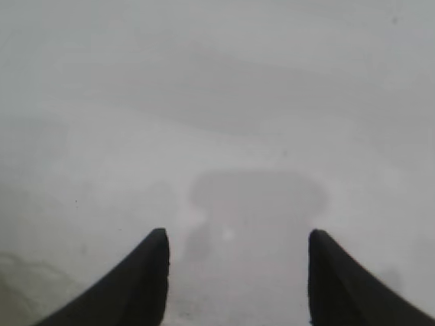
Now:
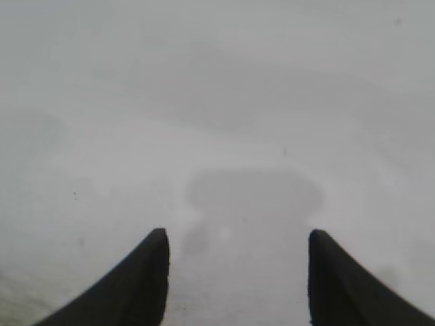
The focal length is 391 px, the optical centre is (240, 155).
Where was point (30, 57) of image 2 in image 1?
[30, 62]
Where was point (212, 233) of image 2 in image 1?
[213, 235]
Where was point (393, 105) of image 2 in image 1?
[393, 104]
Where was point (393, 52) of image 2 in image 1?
[392, 51]
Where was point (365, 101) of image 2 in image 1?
[365, 101]
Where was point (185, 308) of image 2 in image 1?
[187, 312]
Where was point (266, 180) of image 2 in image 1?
[267, 181]
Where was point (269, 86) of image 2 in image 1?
[269, 88]
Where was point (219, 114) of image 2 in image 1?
[219, 116]
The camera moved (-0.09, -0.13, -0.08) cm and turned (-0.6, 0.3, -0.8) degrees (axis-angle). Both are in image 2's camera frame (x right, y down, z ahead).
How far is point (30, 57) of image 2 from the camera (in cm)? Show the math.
Match in image 1: (30, 62)
Lens distortion: small
With the camera's turn undone = (30, 62) rotated by (0.6, -0.3, 0.8) degrees = (28, 54)
Disparity in y = 54 − 57 = -3 px, too small to triangulate
Estimated depth ≈ 24.2 cm
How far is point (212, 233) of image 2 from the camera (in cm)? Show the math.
Match in image 1: (213, 235)
Lens distortion: small
With the camera's turn undone = (213, 235) rotated by (0.6, -0.3, 0.8) degrees = (210, 230)
Disparity in y = 230 − 233 = -3 px, too small to triangulate
Estimated depth ≈ 21.6 cm
